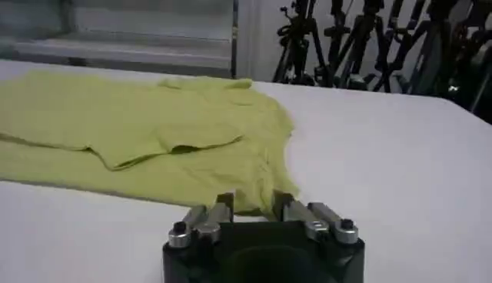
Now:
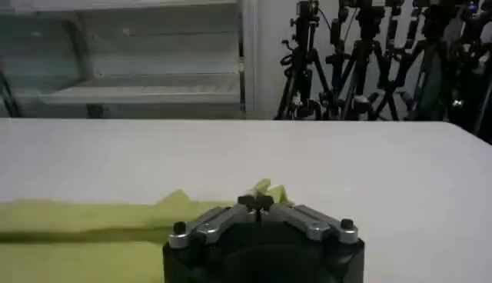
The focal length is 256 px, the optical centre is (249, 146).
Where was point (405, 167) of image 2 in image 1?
[395, 135]
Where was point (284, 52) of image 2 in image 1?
[282, 23]
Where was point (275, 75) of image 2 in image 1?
[272, 49]
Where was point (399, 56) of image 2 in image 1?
[400, 36]
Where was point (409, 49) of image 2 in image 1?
[411, 30]
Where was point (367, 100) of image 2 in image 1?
[362, 80]
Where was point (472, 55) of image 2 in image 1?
[476, 41]
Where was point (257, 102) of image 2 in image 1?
[250, 72]
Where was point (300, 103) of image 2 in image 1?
[294, 76]
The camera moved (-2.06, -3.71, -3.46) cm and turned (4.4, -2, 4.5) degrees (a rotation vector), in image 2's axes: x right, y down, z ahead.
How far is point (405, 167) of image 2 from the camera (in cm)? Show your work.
Match in image 1: (395, 135)
Lens distortion: small
Without the rotation = (395, 135) rotated by (-4.4, 2, -4.5) degrees = (406, 143)
Shift in y = 143 - 167 = -24 px
Pixels from centre = 143 - 146 = -3 px
Depth = (focal length × move down - pixels from centre × move ahead) / shift = (256 × (-3.71) - (-3) × (-3.46)) / (-24) = (-949.76 - 10.38) / (-24) = -960.14 / (-24) = 40.0 cm
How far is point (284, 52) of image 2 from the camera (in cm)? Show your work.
Match in image 1: (282, 23)
Lens distortion: small
Without the rotation = (282, 23) rotated by (-4.4, 2, -4.5) degrees = (281, 43)
Shift in y = 43 - 52 = -9 px, too small to triangulate
Depth by eye ≈ 141.4 cm
